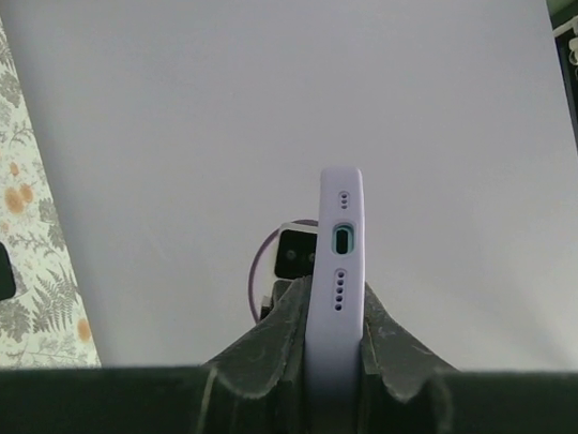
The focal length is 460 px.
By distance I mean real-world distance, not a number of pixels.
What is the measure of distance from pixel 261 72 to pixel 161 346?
0.53 meters

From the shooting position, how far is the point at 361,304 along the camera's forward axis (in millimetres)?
99

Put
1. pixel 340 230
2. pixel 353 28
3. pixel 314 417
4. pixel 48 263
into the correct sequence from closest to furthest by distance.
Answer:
pixel 314 417
pixel 340 230
pixel 48 263
pixel 353 28

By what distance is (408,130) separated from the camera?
32.56 inches

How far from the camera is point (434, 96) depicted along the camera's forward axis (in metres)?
0.82

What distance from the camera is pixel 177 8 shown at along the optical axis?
0.83m

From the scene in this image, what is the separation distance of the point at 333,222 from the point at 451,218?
0.77 metres

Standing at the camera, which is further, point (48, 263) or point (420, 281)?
point (420, 281)

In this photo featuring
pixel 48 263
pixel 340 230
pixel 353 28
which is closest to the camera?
pixel 340 230

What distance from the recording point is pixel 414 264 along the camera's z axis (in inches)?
32.99

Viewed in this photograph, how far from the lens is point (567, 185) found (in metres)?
0.82

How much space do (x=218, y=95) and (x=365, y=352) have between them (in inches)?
31.50

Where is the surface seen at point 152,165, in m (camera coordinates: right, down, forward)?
(-0.237, -0.090, 0.845)

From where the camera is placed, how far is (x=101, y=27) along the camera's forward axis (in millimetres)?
835

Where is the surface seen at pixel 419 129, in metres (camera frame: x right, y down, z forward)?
(0.239, -0.161, 0.826)

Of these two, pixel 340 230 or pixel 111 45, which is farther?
pixel 111 45

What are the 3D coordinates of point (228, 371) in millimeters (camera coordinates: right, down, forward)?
(-10, 25, 76)

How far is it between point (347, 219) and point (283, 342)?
0.135ft

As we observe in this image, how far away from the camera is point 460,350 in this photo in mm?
845

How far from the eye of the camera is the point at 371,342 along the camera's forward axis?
0.291 ft

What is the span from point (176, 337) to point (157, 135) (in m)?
0.36

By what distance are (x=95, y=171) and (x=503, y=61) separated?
759 millimetres

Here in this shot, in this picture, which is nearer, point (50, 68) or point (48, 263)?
point (48, 263)
